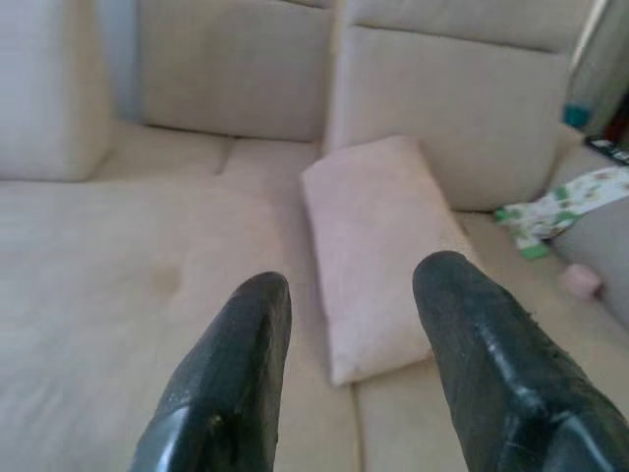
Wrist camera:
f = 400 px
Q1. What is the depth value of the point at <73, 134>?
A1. 90.5 cm

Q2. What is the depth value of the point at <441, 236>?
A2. 67.9 cm

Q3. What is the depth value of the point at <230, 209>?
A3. 92.7 cm

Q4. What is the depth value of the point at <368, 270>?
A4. 65.7 cm

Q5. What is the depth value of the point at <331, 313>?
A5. 66.7 cm

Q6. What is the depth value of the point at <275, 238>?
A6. 86.2 cm

